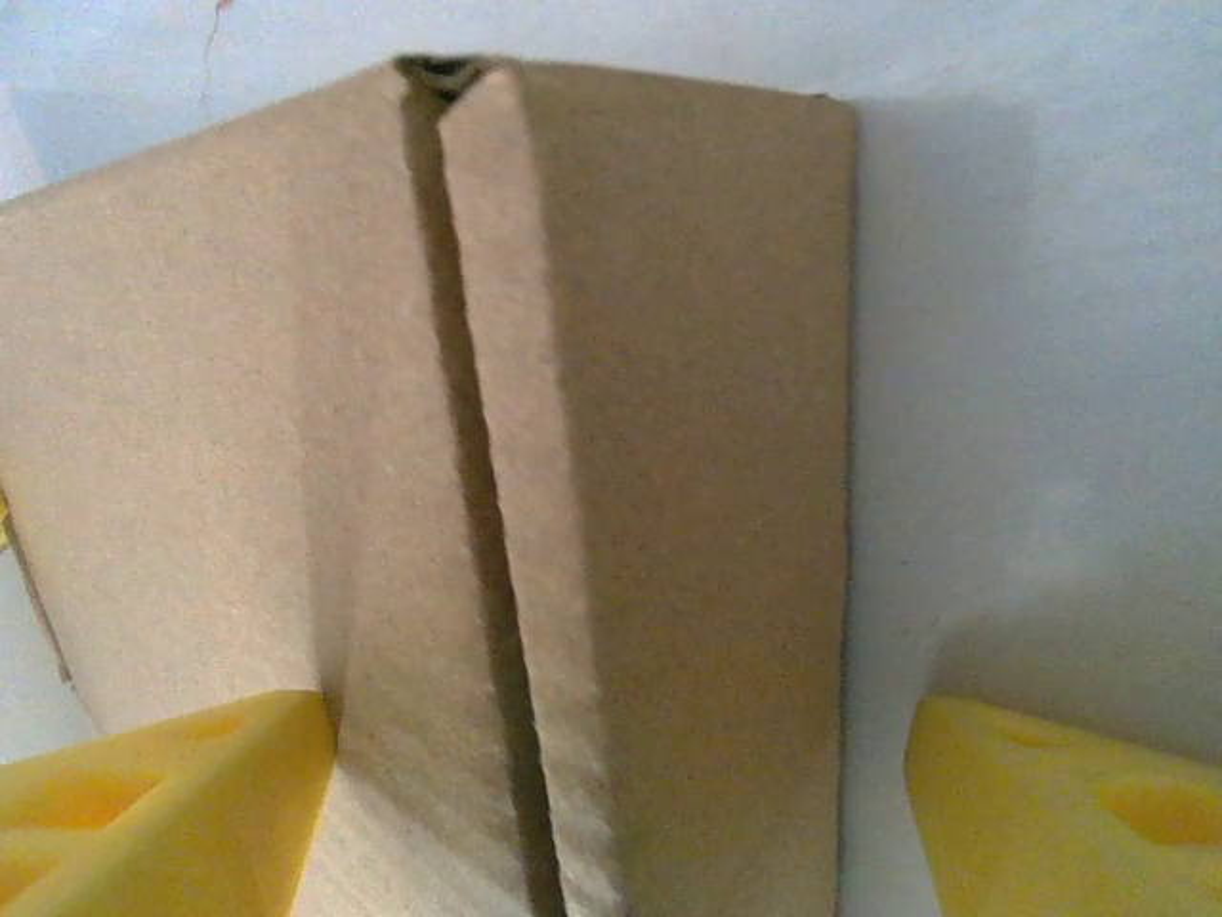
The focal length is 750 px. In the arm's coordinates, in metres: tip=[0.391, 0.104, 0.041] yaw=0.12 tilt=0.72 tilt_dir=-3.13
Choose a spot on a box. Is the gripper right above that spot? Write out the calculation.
Box: at (669, 383)
Where the gripper would land: (617, 726)
Gap right in the image ≈ 0.013 m
Gap up in the image ≈ 0.049 m
Image right, in the arm's axes = (cos(yaw), sin(yaw)) = (cos(0.12), sin(0.12)) = (0.993, 0.120)
Image up, in the arm's axes = (-sin(yaw), cos(yaw)) = (-0.120, 0.993)
Move = gap right × image right + gap up × image up = 0.013 × (0.993, 0.120) + 0.049 × (-0.120, 0.993) = (0.007, 0.050) m
Goal = tip + move = (0.391, 0.104) + (0.007, 0.050) = (0.398, 0.154) m
Length of the move = √(0.007² + 0.050²) = 0.050 m
Lined up (within 0.02 m)? 0.050 ≥ 0.02, so no
